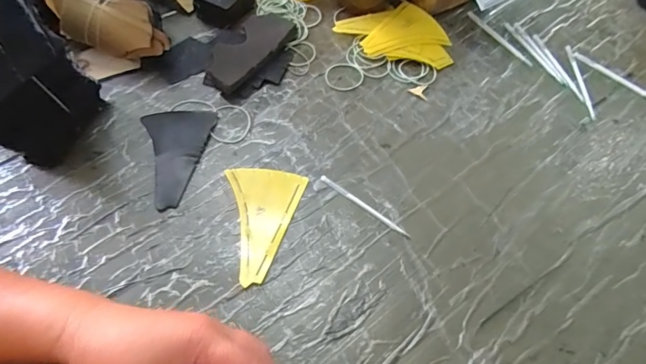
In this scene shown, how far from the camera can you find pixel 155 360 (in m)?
0.255

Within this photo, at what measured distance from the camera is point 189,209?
42.0 centimetres

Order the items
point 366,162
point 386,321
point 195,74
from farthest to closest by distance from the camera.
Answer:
point 195,74
point 366,162
point 386,321

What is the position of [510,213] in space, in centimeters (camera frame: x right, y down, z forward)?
(19.1, 3.2, 41.6)

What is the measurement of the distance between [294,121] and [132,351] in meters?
0.291

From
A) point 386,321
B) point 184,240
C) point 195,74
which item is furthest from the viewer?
point 195,74

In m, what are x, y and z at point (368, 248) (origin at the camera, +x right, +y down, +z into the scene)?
(0.044, 0.065, 0.401)

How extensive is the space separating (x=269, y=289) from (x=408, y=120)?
24.6cm

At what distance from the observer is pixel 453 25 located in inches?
21.44

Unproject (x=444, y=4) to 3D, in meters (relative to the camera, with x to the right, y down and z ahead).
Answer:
(0.161, -0.235, 0.545)

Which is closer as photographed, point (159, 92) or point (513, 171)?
point (513, 171)

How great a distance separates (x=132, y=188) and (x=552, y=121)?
46.9cm

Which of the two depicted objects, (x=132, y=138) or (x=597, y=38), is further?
(x=597, y=38)

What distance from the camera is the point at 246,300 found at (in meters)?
0.377

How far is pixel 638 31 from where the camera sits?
0.528 meters

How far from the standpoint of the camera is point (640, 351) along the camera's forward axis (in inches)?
13.84

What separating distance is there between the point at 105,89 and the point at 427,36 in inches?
15.86

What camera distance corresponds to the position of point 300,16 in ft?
1.807

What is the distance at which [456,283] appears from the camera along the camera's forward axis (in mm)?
383

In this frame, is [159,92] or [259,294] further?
[159,92]

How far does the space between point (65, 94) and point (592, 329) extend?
55.3 cm

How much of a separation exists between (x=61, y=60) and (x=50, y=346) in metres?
0.285

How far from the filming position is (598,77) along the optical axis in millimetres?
497
